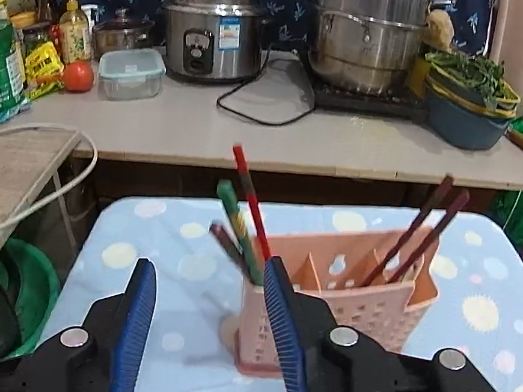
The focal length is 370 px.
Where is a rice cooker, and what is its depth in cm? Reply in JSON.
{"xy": [214, 33], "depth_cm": 79.1}
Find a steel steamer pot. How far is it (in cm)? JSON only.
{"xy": [370, 15], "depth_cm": 65.4}
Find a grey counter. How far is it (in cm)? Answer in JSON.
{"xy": [267, 146], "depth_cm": 65.2}
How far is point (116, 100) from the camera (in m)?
0.804
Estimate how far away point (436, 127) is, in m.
0.716
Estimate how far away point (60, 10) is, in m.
0.940
